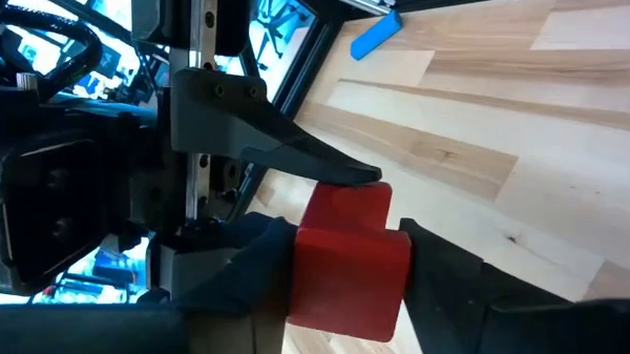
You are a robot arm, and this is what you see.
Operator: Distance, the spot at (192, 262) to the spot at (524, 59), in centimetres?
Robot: 29.0
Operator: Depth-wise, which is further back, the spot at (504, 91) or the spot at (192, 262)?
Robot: spot at (504, 91)
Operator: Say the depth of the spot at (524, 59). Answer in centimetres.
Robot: 27.5
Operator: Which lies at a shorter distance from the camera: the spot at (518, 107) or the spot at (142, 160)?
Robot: spot at (142, 160)
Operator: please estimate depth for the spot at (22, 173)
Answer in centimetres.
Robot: 9.9
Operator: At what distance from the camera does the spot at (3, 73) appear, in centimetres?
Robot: 14.9
